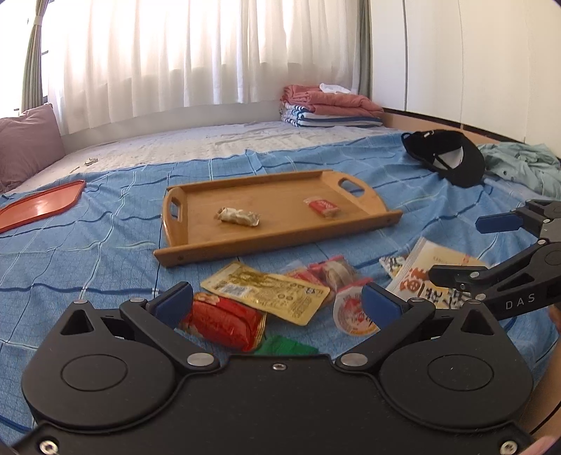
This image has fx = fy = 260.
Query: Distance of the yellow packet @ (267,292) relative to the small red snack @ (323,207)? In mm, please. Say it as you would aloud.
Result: two hundred nineteen millimetres
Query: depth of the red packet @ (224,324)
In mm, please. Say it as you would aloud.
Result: one hundred ninety-six millimetres
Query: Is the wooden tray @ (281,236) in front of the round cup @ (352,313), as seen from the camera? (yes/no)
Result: no
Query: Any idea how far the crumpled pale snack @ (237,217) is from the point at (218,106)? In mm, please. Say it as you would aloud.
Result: one thousand four hundred eleven millimetres
